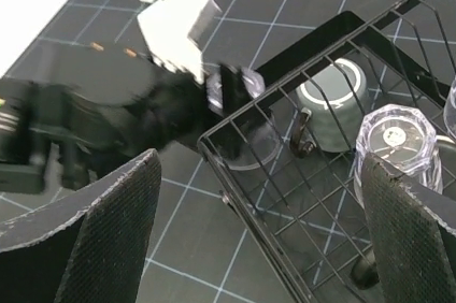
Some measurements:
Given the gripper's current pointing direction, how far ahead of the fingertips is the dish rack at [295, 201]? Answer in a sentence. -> The axial distance from the jaws to the dish rack at [295, 201] is 17.5cm.
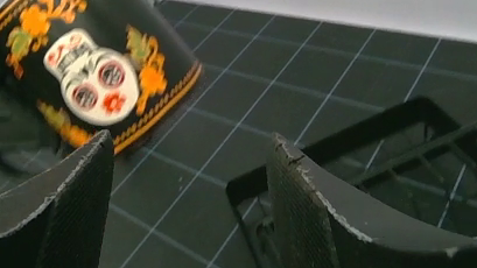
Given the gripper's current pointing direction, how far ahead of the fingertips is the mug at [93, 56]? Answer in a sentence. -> The axial distance from the jaws to the mug at [93, 56] is 10.1cm.
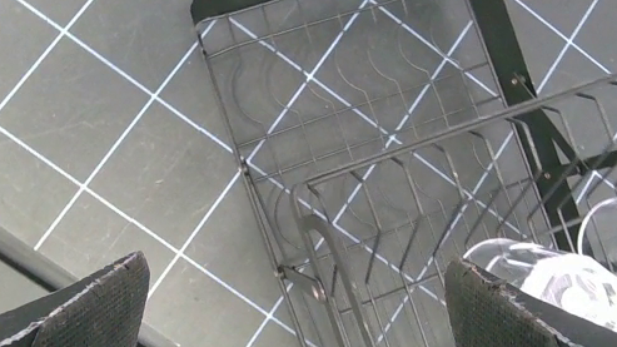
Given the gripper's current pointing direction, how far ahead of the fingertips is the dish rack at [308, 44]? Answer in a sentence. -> The axial distance from the jaws to the dish rack at [308, 44] is 36.2cm.
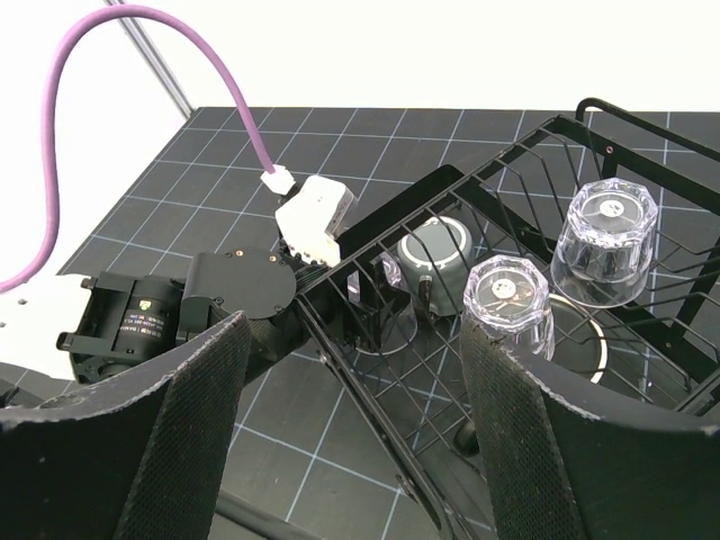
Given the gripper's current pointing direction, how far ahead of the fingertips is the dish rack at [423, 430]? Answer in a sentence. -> The axial distance from the jaws to the dish rack at [423, 430] is 9.3cm.
